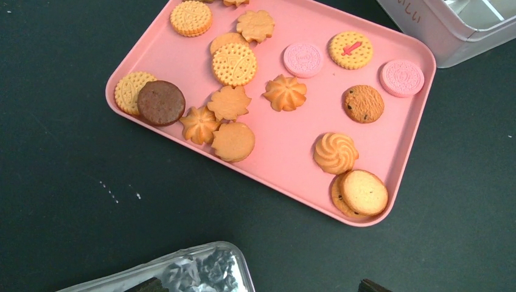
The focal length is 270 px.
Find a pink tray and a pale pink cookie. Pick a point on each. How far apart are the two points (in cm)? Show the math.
Pink tray: at (169, 55), depth ≈ 29.7 cm
Pale pink cookie: at (402, 77), depth ≈ 27.9 cm
Difference across the image ≈ 25.5 cm
Depth difference = 29.7 − 27.9 = 1.8 cm
Total distance = √(difference across the image² + depth difference²) = √(25.5² + 1.8²) = 25.6 cm
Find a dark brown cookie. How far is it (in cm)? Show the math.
Pixel: (160, 95)
Edge pixels: (137, 103), (185, 103)
Span in the image = 185 − 137 = 48 px
Real span ≈ 4.3 cm
Distance from the camera = focal length × real span ÷ span in the image = 270 × 4.3 ÷ 48 = 24.2 cm
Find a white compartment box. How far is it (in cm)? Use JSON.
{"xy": [461, 27], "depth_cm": 24.5}
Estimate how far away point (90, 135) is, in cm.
27.0
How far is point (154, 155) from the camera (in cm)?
26.3
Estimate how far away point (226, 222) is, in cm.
24.2
